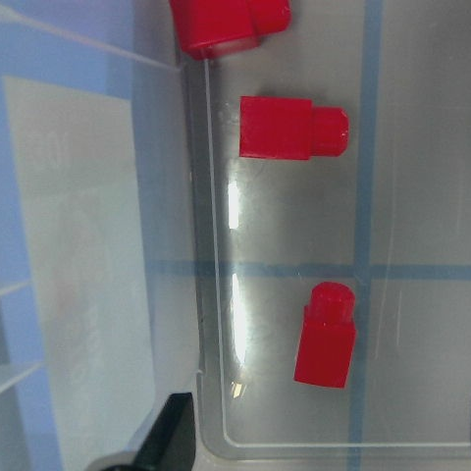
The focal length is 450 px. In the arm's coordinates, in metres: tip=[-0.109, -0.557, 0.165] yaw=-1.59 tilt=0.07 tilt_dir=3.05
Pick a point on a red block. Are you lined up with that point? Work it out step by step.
Red block: at (328, 334)
Spot straight below the gripper: (318, 305)
Offset right in the picture ~ 0.005 m
Offset up in the picture ~ -0.015 m
Picture right, in the arm's axes = (cos(yaw), sin(yaw)) = (cos(-1.59), sin(-1.59)) = (-0.019, -1.000)
Picture up, in the arm's axes = (-sin(yaw), cos(yaw)) = (1.000, -0.019)
Move = offset right * picture right + offset up * picture up = 0.005 * (-0.019, -1.000) + (-0.015) * (1.000, -0.019) = (-0.015, -0.005) m
New position = tip + move = (-0.109, -0.557) + (-0.015, -0.005) = (-0.124, -0.562) m
Distance to move = sqrt((-0.015)**2 + (-0.005)**2) = 0.016 m
Lined up (within 0.02 m)? 0.016 < 0.02, so yes
